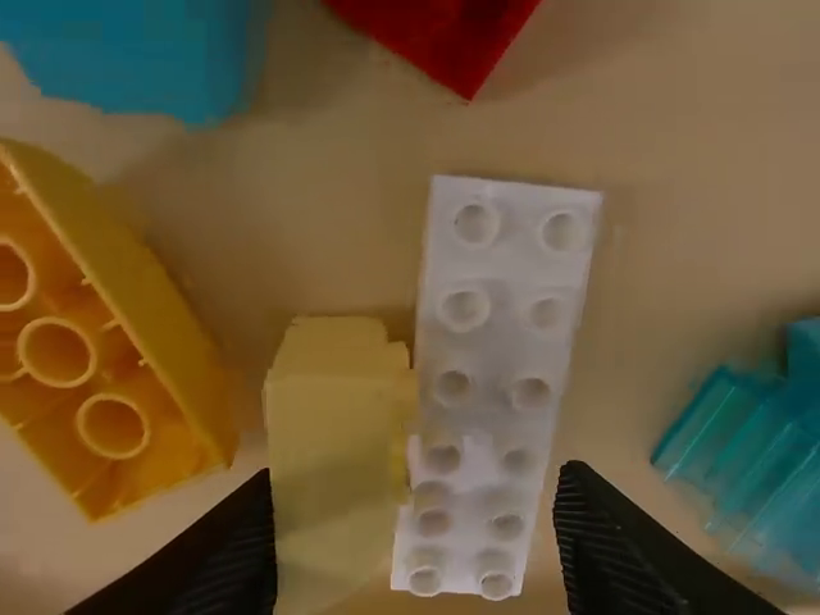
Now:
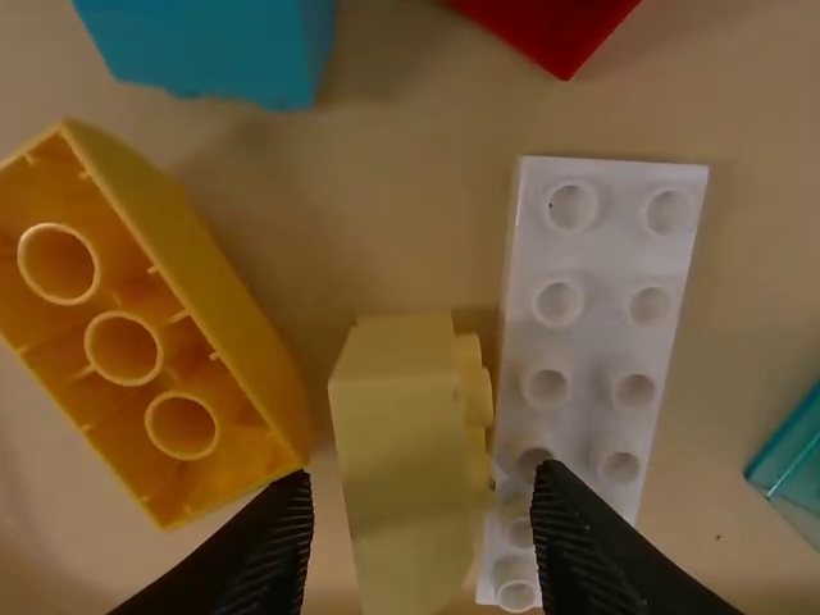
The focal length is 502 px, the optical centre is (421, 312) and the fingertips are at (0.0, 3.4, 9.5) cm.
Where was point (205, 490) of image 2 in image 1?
[134, 486]
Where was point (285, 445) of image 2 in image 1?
[210, 446]
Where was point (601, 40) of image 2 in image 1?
[494, 66]
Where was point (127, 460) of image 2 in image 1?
[57, 457]
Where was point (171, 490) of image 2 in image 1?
[101, 486]
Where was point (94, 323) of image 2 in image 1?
[27, 328]
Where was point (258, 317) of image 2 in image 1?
[188, 320]
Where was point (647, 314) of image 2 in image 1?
[546, 321]
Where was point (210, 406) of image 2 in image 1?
[140, 408]
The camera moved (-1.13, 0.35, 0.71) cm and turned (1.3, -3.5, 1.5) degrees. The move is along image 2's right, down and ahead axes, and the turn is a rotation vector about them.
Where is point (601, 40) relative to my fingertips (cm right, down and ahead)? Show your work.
In image 1: (494, 66)
Lens distortion: small
With the camera's turn undone = (494, 66) rotated by (-1.3, 3.5, -1.5) degrees = (518, 75)
Disparity in x = 518 - 601 = -83 px
Pixels from centre = 518 - 421 = 97 px
Depth = (focal length × move right - pixels from centre × move ahead) / disparity = (502 × (-1.13) - 97 × 0.71) / (-83) = (-567.26 - 68.87) / (-83) = -636.13 / (-83) = 7.7 cm
Right of the camera = (x - centre x) × depth / focal length = (601 - 421) × 7.7 / 502 = 2.8 cm
Down from the camera = (y - centre y) × depth / focal length = (40 - 312) × 7.7 / 502 = -4.2 cm
From the fingertips = (right, down, depth) - fingertips = (2.8, -4.2, 7.7) - (0.0, 3.4, 9.5) = (2.8, -7.6, -1.8) cm
If I closed now, would that point be between the fingertips? no
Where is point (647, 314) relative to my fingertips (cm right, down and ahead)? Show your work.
In image 1: (546, 321)
Lens distortion: small
With the camera's turn undone = (546, 321) rotated by (-1.3, 3.5, -1.5) degrees = (580, 329)
Disparity in x = 580 - 647 = -67 px
Pixels from centre = 580 - 421 = 159 px
Depth = (focal length × move right - pixels from centre × move ahead) / disparity = (502 × (-1.13) - 159 × 0.71) / (-67) = (-567.26 - 112.89) / (-67) = -680.15 / (-67) = 10.2 cm
Right of the camera = (x - centre x) × depth / focal length = (647 - 421) × 10.2 / 502 = 4.6 cm
Down from the camera = (y - centre y) × depth / focal length = (314 - 312) × 10.2 / 502 = 0.0 cm
From the fingertips = (right, down, depth) - fingertips = (4.6, 0.0, 10.2) - (0.0, 3.4, 9.5) = (4.6, -3.4, 0.7) cm
If I closed now, would that point be between the fingertips? no
